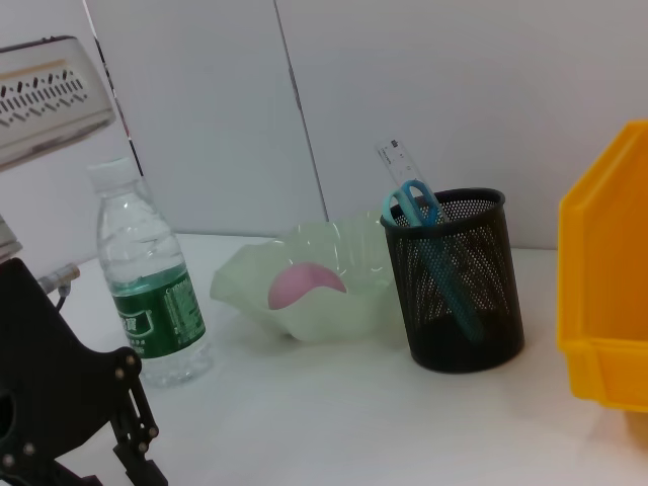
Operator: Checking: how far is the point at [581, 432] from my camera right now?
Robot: about 33.0 cm
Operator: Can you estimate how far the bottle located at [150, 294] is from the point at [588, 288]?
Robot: about 30.7 cm
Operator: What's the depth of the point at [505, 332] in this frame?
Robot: about 40.9 cm
